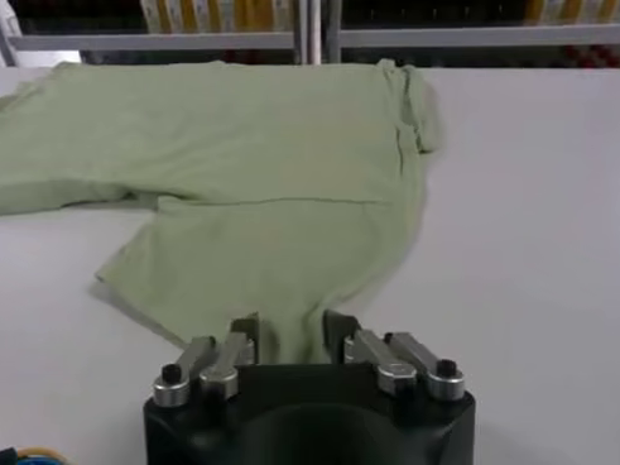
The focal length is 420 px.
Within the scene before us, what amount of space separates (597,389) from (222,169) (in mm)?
303

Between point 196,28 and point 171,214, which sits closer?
point 171,214

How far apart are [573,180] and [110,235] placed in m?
0.36

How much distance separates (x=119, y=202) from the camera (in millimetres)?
342

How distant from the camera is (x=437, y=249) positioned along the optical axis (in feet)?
0.94

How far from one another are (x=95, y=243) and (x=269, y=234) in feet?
0.43

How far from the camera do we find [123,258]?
0.920 feet

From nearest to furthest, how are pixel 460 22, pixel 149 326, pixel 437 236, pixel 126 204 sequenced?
1. pixel 149 326
2. pixel 437 236
3. pixel 126 204
4. pixel 460 22

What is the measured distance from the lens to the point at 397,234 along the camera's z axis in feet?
0.98

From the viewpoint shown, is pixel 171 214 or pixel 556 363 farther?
pixel 171 214

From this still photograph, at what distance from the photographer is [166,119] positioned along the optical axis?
0.46 m

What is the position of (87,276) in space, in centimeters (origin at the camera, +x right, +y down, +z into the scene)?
(-15.3, 3.0, 27.8)

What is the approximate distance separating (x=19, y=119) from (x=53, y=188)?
19.5 centimetres

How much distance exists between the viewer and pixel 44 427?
0.650ft

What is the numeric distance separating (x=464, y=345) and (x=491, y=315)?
29mm

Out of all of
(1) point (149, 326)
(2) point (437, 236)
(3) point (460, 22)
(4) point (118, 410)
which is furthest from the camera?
(3) point (460, 22)

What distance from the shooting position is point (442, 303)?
25.1cm

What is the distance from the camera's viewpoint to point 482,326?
0.24 m

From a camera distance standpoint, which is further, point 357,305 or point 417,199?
point 417,199

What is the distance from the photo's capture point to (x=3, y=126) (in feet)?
1.50

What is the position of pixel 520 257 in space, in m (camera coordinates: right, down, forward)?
(0.136, 0.016, 0.279)

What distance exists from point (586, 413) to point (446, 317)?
0.08 meters

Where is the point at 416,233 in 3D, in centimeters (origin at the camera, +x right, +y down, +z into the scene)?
(7.4, 0.1, 29.9)
